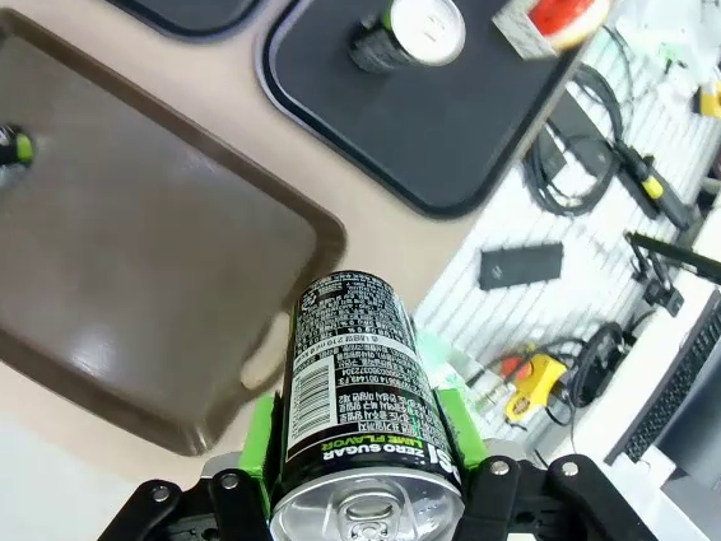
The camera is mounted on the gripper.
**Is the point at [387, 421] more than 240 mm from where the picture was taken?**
no

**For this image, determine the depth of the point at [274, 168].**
39.3 cm

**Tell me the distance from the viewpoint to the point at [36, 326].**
36.2 cm

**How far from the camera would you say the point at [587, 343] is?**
75.1 cm

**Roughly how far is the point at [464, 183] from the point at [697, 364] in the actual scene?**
83.1 cm

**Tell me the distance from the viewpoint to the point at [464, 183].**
45.1 cm

